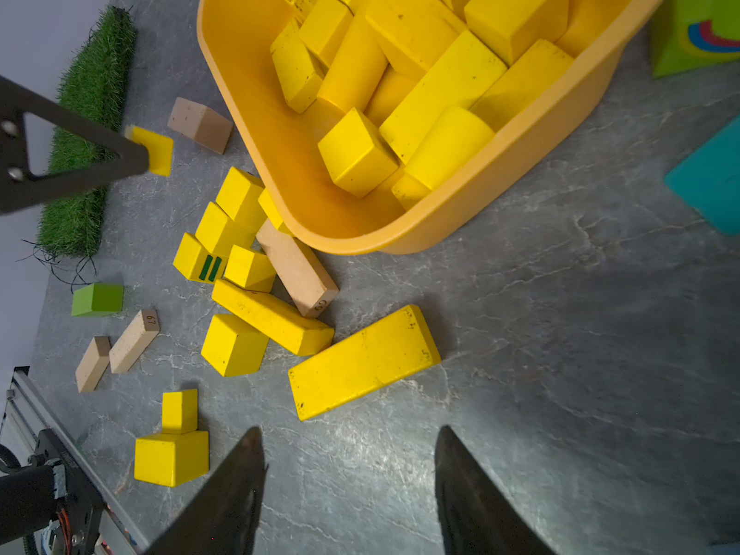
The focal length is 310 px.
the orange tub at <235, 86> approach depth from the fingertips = 6.0 inches.
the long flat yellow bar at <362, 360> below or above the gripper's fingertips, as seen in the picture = Above.
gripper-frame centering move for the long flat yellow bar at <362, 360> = 0.3 inches right; 1.1 inches down.
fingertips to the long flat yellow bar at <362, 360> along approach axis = 2.7 inches.
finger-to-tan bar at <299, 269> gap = 4.8 inches.
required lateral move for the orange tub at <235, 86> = Left.
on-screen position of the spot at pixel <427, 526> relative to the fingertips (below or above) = Below.
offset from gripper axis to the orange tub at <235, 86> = 2.7 inches left; 3.8 inches up.
